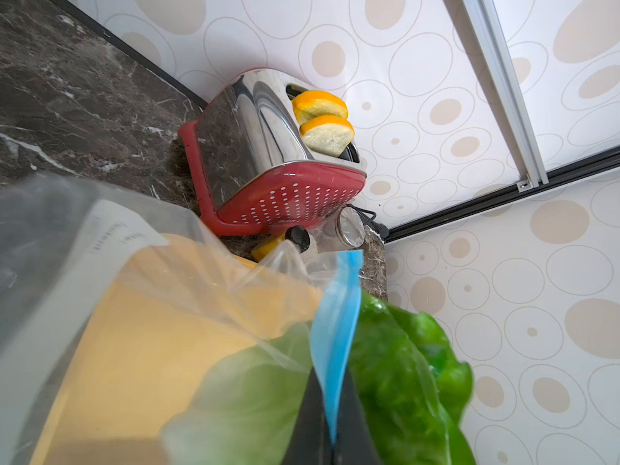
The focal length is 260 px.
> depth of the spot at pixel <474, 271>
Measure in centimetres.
Around 67.6 centimetres.
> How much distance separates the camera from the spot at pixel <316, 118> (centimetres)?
Around 35.1 centimetres.
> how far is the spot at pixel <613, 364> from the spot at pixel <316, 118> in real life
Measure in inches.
Around 26.4 inches.
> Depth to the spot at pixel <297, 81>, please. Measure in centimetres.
Around 38.3 centimetres.
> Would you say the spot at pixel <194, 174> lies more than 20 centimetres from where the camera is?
Yes.
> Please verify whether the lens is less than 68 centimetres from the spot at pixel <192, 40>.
Yes.
